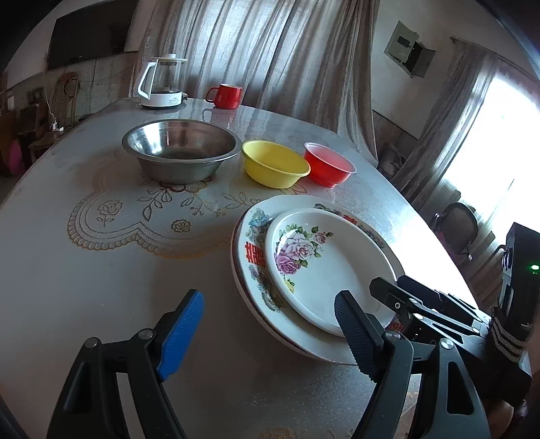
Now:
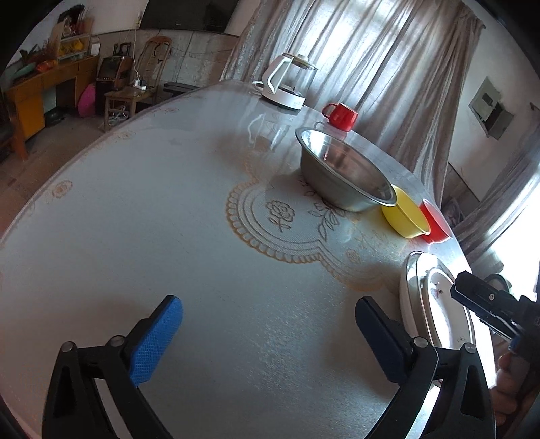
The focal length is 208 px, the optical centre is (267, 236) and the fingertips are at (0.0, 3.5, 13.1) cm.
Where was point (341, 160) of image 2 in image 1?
[184, 137]
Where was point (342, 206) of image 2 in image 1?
[180, 182]
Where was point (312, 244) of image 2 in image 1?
[131, 228]
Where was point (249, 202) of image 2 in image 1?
[85, 211]
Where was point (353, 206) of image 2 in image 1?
[192, 177]
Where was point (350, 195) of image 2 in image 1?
[179, 169]
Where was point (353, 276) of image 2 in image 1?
[175, 245]
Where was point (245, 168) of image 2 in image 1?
[91, 182]
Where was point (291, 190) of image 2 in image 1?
[128, 185]
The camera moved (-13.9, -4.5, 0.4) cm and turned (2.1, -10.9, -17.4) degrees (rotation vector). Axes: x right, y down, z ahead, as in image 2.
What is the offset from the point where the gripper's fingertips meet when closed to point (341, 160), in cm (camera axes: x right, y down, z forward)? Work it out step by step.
Same point in image 1: (184, 137)
Lens distortion: too large to triangulate
Depth ≈ 30.1 cm
Right of the camera ≈ 11.8 cm
Down from the camera ≈ -12.1 cm
Offset = (right, down, depth) − fingertips = (11.8, -12.1, 30.1) − (0.0, 3.5, 13.1) = (11.8, -15.6, 17.0) cm
Between the fingers? no
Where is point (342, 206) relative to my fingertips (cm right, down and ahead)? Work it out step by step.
Same point in image 1: (180, 182)
Lens distortion: too large to triangulate
Depth ≈ 25.4 cm
Right of the camera ≈ 9.6 cm
Down from the camera ≈ -3.8 cm
Offset = (right, down, depth) − fingertips = (9.6, -3.8, 25.4) − (0.0, 3.5, 13.1) = (9.6, -7.3, 12.3) cm
Between the fingers? no
